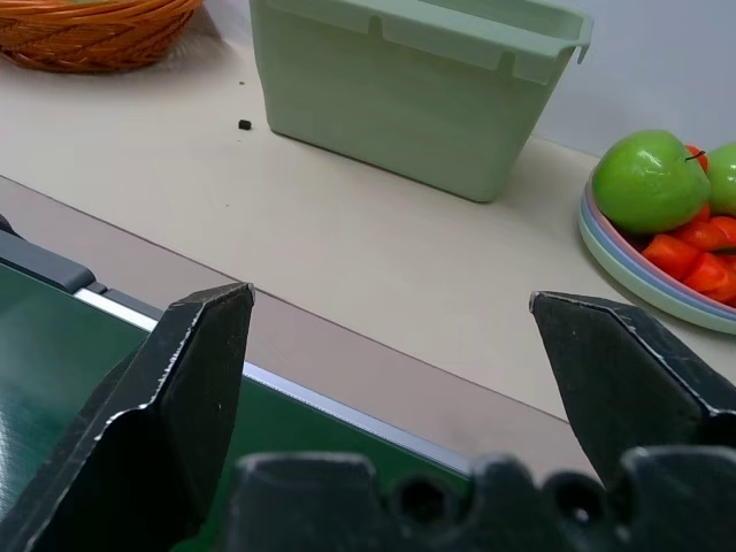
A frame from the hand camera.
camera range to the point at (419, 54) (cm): 29.7
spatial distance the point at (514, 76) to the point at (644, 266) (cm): 14.3
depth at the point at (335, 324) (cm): 25.3
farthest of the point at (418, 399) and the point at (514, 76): point at (514, 76)
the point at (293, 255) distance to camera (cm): 29.2
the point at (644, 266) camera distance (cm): 28.2
